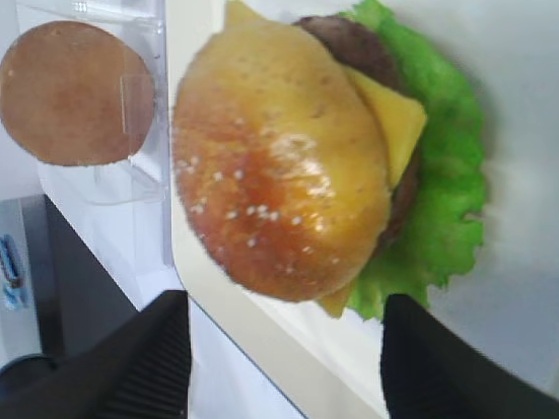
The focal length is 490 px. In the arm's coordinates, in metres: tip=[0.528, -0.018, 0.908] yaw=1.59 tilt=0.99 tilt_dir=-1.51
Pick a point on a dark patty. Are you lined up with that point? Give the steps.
Dark patty: pixel (354, 46)
Going straight down, the gripper lands at: (468, 251)
Offset right in the image ≈ -0.036 m
Offset up in the image ≈ 0.060 m
Image right, in the arm's axes = (cos(yaw), sin(yaw)) = (cos(1.59), sin(1.59)) = (-0.019, 1.000)
Image up, in the arm's axes = (-sin(yaw), cos(yaw)) = (-1.000, -0.019)
Move = offset right × image right + offset up × image up = -0.036 × (-0.019, 1.000) + 0.060 × (-1.000, -0.019) = (-0.059, -0.037) m
Goal = tip + move = (0.528, -0.018) + (-0.059, -0.037) = (0.469, -0.055) m
Length of the move = √((-0.059)² + (-0.037)²) = 0.070 m
Lined up (within 0.02 m)? 0.070 ≥ 0.02, so no
